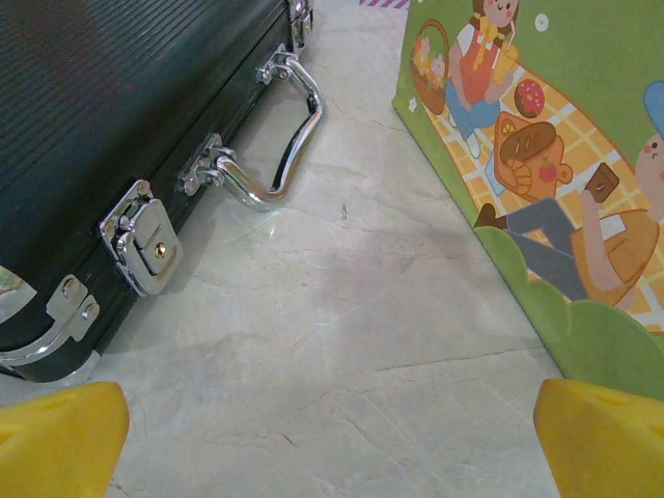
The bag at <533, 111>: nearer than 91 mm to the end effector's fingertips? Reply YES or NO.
NO
